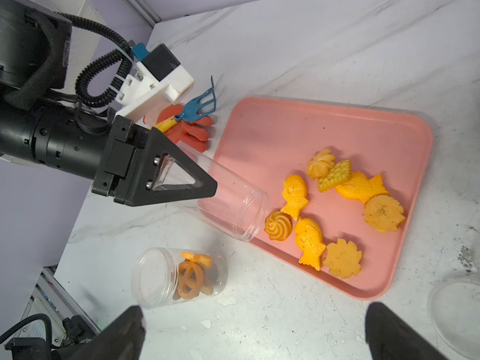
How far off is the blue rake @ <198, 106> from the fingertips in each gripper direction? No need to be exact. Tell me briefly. About 116 mm to the left, 9 mm up and 433 mm forward.
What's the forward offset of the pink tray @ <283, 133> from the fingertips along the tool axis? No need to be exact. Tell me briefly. Something like 311 mm.
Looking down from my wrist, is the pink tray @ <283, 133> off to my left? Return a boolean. false
